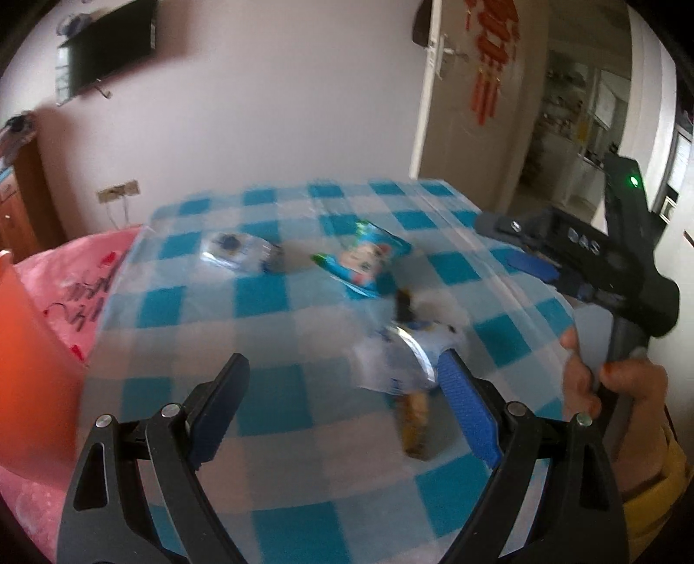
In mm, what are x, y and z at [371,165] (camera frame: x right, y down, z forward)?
(169, -685, 1445)

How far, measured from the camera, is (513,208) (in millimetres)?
1960

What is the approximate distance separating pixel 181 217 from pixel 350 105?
1.195 m

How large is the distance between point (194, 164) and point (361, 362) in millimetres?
1479

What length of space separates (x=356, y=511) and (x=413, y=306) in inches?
7.65

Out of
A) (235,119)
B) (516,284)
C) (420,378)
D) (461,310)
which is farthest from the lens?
(235,119)

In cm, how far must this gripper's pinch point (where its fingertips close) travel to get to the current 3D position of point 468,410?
6.9

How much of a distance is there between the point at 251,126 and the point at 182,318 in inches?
50.40

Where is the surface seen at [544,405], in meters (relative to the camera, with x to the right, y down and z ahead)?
(0.189, 0.115, 0.177)

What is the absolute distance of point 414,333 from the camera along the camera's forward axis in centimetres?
20.1

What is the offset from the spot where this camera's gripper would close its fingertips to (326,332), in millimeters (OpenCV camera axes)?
(-14, 9, 102)

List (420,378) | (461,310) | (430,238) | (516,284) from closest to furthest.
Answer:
(420,378) < (461,310) < (516,284) < (430,238)

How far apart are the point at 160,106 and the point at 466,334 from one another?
1581 millimetres

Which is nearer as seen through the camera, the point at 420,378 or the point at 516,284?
the point at 420,378

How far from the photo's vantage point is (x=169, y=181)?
1.202 meters

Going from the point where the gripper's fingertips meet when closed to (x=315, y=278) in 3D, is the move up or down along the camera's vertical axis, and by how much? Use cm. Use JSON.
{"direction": "up", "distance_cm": 4.0}

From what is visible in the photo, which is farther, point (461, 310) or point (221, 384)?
point (461, 310)

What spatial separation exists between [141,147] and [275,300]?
149.8cm

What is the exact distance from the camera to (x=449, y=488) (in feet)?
0.444

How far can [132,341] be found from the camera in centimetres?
19.8

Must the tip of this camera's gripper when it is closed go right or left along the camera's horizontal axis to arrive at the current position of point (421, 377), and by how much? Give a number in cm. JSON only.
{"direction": "right", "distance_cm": 5.7}

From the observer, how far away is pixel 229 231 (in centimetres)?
33.5

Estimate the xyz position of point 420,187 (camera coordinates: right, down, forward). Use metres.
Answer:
(0.154, -0.190, 0.488)

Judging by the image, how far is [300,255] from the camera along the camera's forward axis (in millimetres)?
306

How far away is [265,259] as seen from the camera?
0.266 meters

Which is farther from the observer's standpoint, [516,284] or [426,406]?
[516,284]

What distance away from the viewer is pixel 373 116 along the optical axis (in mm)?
1236
